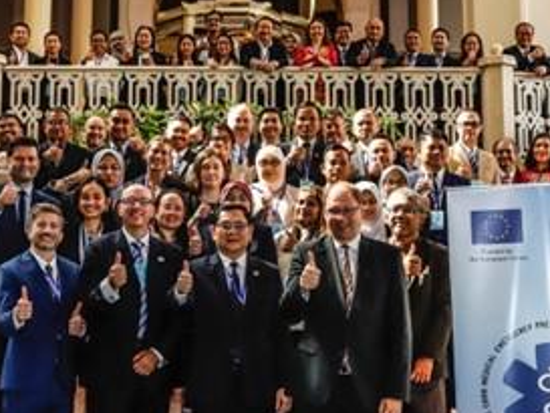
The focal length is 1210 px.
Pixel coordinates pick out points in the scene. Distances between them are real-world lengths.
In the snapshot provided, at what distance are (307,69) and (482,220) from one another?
189 inches

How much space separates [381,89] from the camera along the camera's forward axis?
30.7 ft

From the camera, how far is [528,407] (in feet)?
14.6

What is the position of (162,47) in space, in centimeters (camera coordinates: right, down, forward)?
(-170, -239, 1806)

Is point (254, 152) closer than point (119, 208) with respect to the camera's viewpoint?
No

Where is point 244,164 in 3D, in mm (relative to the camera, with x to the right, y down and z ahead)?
(-183, -255, 7282)

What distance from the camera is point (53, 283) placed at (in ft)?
15.3

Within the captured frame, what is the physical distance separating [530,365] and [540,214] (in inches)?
22.3

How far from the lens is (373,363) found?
14.9ft

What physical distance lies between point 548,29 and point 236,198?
23.0 feet

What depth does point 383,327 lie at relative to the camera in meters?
4.61

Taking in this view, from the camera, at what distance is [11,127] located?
719cm

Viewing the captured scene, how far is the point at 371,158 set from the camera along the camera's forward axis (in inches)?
271

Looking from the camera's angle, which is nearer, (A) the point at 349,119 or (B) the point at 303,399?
(B) the point at 303,399

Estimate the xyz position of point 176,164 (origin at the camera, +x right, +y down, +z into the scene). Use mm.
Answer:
(-559, -239, 6802)

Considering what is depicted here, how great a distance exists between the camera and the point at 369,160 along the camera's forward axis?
692 cm

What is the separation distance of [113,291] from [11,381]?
515 millimetres

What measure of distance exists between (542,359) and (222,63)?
208 inches

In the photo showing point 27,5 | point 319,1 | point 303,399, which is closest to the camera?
point 303,399

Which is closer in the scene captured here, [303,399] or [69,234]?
[303,399]

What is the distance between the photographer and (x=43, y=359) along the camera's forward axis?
4530mm

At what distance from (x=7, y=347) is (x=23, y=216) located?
114 centimetres

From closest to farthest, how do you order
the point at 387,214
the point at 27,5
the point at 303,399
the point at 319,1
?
1. the point at 303,399
2. the point at 387,214
3. the point at 27,5
4. the point at 319,1
